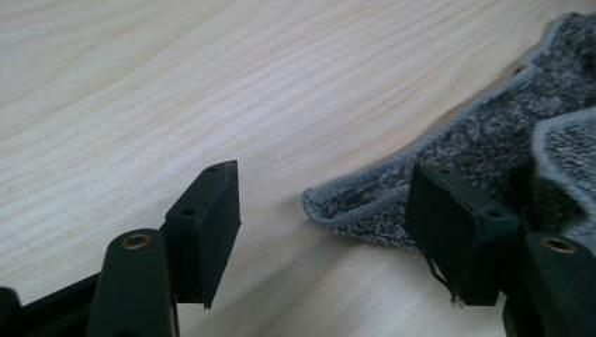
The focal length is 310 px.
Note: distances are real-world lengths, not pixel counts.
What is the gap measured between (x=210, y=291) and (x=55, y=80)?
5.23 inches

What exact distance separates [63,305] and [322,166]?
10.4 centimetres

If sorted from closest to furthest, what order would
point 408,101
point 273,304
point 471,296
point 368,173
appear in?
point 471,296 < point 273,304 < point 368,173 < point 408,101

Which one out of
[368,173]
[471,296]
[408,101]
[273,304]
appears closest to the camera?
[471,296]

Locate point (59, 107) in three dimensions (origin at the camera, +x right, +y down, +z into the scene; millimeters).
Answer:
(-107, -28, 136)

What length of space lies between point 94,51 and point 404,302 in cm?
18.5

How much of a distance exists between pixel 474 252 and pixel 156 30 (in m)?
0.172

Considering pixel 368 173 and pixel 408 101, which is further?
pixel 408 101

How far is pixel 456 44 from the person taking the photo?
187 mm

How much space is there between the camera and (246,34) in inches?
6.55

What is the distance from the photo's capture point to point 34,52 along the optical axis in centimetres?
14.4

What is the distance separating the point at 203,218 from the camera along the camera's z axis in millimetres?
70

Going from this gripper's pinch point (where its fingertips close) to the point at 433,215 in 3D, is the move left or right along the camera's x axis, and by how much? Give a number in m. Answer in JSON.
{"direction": "right", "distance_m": 0.028}

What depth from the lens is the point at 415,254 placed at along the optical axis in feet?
0.436

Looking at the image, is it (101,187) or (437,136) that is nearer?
(101,187)

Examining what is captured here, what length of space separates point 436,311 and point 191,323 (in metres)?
0.097

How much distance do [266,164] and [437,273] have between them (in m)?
0.088

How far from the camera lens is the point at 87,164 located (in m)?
0.128

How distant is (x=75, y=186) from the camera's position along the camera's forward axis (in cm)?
12.4

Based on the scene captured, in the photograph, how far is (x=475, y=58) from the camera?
0.184 m

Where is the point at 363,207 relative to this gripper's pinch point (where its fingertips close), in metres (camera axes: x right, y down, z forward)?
(0.017, 0.008, 0.011)

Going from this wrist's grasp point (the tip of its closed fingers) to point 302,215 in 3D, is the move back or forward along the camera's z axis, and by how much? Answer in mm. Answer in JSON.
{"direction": "forward", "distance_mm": 19}

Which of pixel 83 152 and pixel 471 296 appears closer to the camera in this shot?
pixel 471 296

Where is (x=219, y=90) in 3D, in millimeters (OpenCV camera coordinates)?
(-39, -39, 151)

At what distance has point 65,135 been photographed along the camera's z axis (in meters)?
0.131

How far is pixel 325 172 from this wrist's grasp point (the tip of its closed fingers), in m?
0.029

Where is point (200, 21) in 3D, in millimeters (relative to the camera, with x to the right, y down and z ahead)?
(-53, -80, 165)
